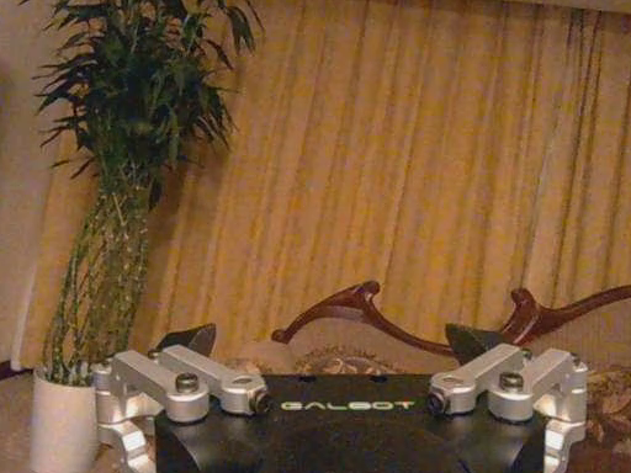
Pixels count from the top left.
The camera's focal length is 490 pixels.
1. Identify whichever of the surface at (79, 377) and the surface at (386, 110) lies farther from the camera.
surface at (386, 110)
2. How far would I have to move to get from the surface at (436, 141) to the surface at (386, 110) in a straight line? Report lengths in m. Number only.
0.29
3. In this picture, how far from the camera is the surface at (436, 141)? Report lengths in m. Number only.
2.38
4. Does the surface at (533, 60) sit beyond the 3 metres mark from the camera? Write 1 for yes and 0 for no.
0
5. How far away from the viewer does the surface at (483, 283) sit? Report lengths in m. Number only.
2.33
